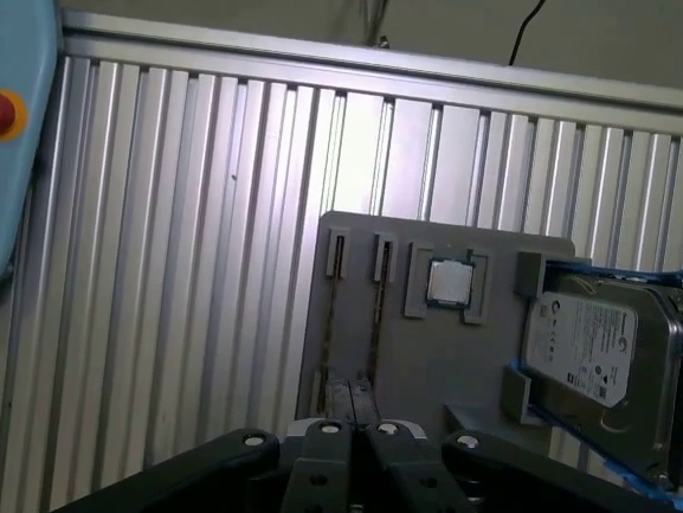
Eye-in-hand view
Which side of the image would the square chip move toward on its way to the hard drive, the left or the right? right
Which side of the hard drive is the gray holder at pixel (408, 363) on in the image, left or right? left
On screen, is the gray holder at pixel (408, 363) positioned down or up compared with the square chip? down
